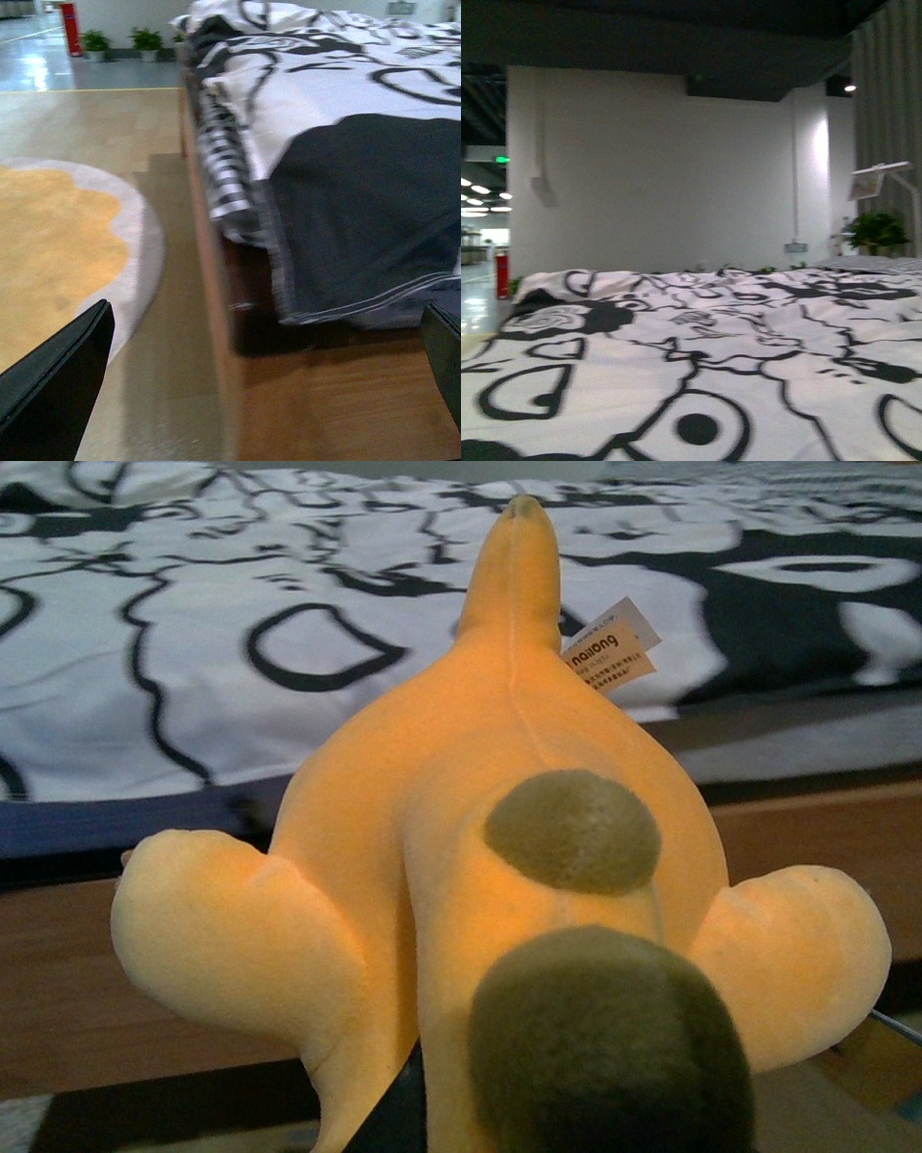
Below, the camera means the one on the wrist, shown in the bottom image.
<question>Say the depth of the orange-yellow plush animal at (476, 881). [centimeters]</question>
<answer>6.8 centimeters, roughly.</answer>
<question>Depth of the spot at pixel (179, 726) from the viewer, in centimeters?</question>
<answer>24.2 centimeters, roughly.</answer>
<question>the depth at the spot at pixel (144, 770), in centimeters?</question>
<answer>That's 24.1 centimeters.</answer>
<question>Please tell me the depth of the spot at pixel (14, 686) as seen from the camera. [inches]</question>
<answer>Maybe 9.6 inches.</answer>
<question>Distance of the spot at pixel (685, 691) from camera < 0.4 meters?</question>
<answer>Yes.</answer>
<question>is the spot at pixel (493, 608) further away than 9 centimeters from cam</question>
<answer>Yes.</answer>
